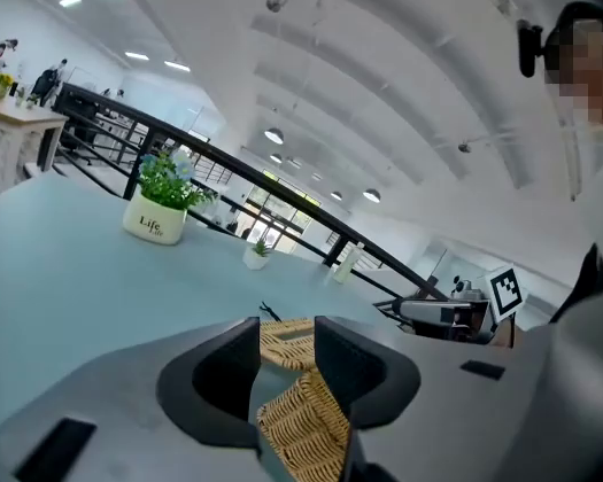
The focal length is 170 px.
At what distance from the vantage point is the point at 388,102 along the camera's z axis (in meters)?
2.611

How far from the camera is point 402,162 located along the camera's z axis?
414.9 centimetres

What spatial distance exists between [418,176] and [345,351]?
18.488ft

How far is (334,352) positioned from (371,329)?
0.85 inches

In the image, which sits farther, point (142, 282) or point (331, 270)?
point (331, 270)

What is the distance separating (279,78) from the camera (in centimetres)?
318.1

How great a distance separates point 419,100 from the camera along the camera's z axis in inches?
87.34

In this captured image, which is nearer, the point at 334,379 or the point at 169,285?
the point at 334,379

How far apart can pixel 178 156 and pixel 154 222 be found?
0.128m

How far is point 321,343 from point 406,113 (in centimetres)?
419.3

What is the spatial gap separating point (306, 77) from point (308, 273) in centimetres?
433.3

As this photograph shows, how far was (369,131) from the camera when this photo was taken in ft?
12.331

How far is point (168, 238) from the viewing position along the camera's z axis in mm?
287

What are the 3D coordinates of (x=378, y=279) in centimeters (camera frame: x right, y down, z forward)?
(137.4, 69.1, 296.4)

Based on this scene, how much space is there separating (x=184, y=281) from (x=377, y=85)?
13.190 feet

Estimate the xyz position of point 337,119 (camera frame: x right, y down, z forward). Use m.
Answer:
(0.968, -3.121, 3.888)

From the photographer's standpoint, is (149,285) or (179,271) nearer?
(149,285)

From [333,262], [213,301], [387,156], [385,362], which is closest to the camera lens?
[385,362]

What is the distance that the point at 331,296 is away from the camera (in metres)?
0.596

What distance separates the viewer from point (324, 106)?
142.22 inches

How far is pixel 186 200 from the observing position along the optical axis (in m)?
0.298

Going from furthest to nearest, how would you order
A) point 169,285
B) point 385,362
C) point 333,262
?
point 333,262 → point 169,285 → point 385,362

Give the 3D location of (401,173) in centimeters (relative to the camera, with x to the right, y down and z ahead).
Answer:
(302.0, -197.6, 464.5)
